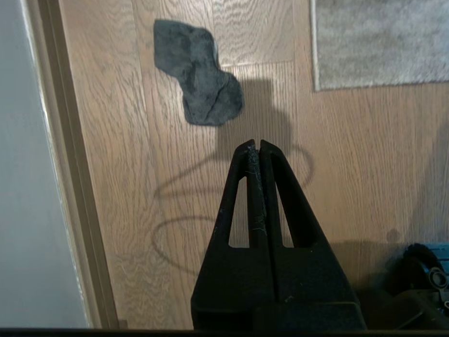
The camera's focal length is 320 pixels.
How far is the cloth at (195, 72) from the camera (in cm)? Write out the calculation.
Real size ~ 17.9 cm
Endpoints: (166, 19), (224, 123)
Size in pixels = sqrt((224 - 166)**2 + (123 - 19)**2) = 119 px
Depth = focal length * real size / size in pixels = 320 * 17.9 / 119 = 48.1 cm
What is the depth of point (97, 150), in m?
0.552
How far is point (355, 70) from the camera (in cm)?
51.2
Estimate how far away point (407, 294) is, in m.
0.411
